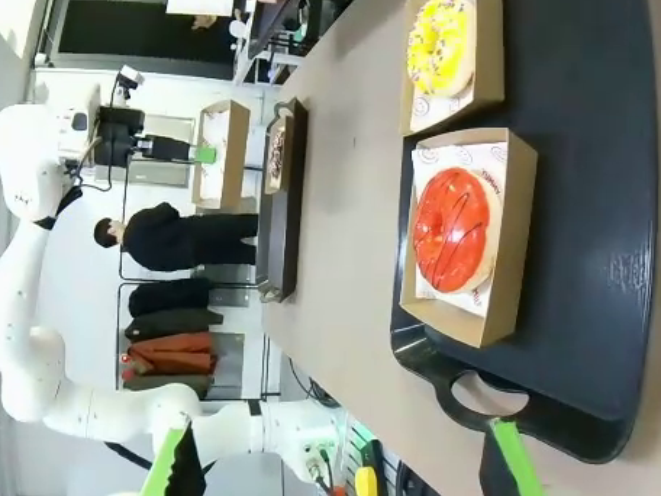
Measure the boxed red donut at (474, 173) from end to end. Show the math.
Physical size ≈ 15.2 cm
Edge pixels: (458, 340), (477, 129)
Size in pixels = √((477 - 458)² + (340 - 129)²) = 212 px
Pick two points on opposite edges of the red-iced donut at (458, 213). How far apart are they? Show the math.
Physical size ≈ 9.1 cm
Edge pixels: (457, 168), (457, 292)
Size in pixels = 292 - 168 = 124 px
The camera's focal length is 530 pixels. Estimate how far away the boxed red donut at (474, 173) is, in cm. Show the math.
Depth = focal length · physical size / size in pixels = 530 · 15.2 / 212 = 38.0 cm
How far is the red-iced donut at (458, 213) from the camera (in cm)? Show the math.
Depth = focal length · physical size / size in pixels = 530 · 9.1 / 124 = 38.9 cm
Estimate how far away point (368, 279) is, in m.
0.633
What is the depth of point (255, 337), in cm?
467.3
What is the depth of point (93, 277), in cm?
422.2
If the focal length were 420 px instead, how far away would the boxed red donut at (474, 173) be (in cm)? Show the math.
Depth = focal length · physical size / size in pixels = 420 · 15.2 / 212 = 30.1 cm
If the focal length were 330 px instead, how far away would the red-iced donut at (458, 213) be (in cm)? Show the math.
Depth = focal length · physical size / size in pixels = 330 · 9.1 / 124 = 24.2 cm
